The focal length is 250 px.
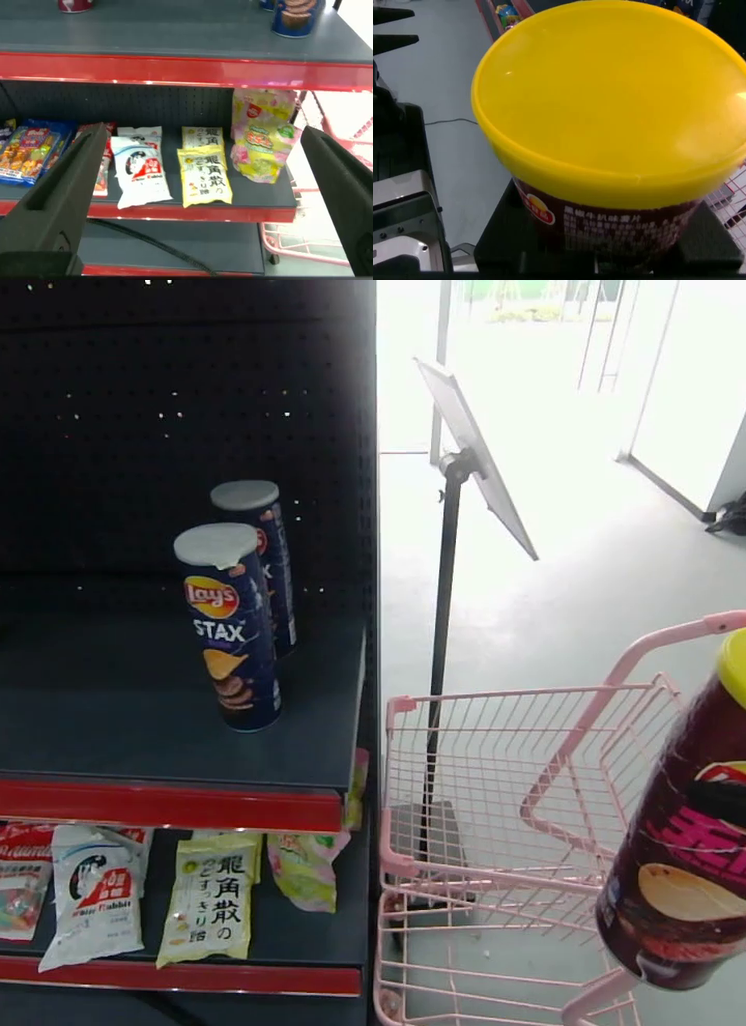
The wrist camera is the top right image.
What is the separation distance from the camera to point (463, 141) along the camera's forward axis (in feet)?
5.43

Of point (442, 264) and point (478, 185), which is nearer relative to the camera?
point (442, 264)

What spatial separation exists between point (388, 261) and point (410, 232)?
0.05m

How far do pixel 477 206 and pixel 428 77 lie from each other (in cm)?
126.0

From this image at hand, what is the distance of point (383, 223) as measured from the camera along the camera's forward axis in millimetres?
435

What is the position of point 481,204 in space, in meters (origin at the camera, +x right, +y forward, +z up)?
(-0.410, 1.375, -0.339)

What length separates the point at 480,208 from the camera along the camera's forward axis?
136.1 cm

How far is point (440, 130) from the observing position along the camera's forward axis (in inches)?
68.56

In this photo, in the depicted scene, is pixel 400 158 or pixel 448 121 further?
pixel 448 121

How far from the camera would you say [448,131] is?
1.73 meters

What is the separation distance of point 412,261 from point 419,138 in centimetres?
24.1

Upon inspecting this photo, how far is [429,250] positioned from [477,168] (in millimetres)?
1136

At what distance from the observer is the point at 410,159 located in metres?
0.50

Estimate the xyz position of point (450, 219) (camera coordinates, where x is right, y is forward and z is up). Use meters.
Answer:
(-0.561, 1.349, -0.407)

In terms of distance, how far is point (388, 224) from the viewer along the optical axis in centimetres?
43.6

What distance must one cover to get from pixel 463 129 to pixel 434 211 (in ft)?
4.41

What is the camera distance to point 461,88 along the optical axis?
1.95 m

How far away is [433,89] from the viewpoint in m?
1.98

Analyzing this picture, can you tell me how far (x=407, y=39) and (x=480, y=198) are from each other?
102.0 cm

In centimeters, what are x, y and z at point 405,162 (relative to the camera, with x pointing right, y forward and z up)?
(-28.7, 49.1, -4.1)
